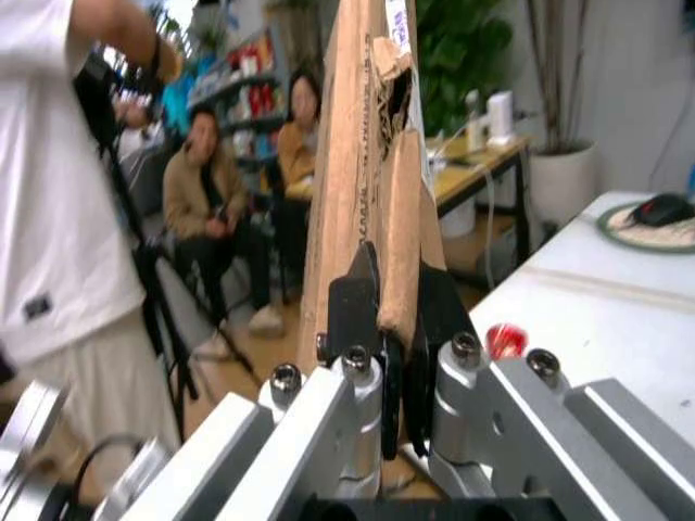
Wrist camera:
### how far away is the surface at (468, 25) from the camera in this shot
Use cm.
About 233.3 cm from the camera.

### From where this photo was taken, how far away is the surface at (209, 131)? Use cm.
Around 227.6 cm.

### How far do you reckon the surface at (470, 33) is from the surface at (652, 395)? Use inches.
91.9 in or so.

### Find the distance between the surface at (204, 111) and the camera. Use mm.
Close to 2272 mm.

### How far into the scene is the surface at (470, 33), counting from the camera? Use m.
Estimated at 2.327 m.

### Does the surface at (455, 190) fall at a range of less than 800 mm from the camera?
no

